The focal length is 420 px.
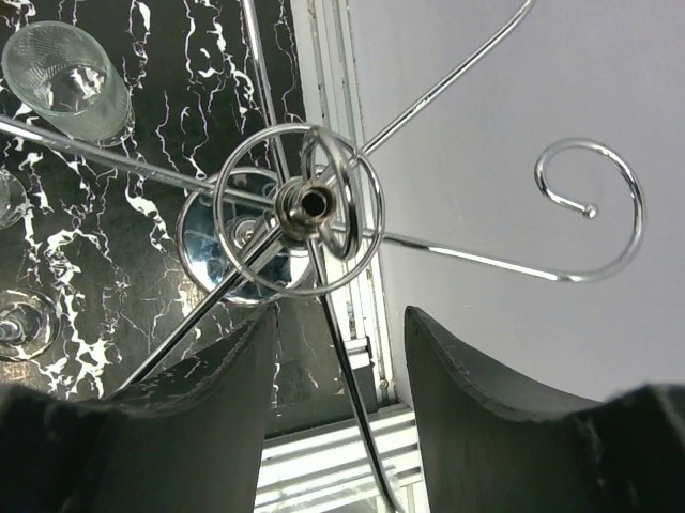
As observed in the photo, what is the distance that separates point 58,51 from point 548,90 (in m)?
0.348

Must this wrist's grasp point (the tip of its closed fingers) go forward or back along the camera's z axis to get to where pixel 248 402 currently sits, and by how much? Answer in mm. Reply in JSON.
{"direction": "back", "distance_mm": 48}

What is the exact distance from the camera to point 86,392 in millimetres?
408

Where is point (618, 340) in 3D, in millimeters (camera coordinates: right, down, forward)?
(145, 42, 222)

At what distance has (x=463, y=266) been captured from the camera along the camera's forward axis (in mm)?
348

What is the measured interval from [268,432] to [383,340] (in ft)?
0.560

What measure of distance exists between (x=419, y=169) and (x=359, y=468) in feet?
1.134

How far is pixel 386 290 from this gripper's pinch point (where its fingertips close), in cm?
37.4

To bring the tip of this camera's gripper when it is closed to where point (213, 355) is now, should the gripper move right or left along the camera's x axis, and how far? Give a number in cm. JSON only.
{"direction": "left", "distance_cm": 2.9}

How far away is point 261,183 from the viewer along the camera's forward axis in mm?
444

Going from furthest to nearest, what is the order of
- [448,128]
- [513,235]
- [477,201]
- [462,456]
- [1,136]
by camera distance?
[1,136] → [448,128] → [477,201] → [513,235] → [462,456]

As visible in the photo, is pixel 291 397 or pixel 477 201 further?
pixel 291 397

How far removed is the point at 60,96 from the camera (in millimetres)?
352

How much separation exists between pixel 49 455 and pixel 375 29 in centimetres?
48.8

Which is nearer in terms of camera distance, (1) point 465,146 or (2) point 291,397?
(1) point 465,146

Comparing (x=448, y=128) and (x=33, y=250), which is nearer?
(x=448, y=128)

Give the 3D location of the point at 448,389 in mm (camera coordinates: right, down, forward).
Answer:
(21, 27, 86)

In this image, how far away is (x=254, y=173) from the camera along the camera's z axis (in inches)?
17.42

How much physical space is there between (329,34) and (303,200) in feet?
1.392

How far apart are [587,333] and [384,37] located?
0.343m

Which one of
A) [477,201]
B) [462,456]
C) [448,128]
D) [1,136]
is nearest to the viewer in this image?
[462,456]

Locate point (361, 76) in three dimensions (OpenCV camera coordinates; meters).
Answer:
(0.017, -0.220, 0.498)

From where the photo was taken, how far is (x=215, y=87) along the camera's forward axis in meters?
0.434

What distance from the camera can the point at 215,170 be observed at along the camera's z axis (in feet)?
1.430

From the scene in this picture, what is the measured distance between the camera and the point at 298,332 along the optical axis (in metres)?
0.465

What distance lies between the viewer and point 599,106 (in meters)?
0.212

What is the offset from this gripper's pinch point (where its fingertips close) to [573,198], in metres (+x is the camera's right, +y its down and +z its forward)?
(0.129, -0.055, 0.085)
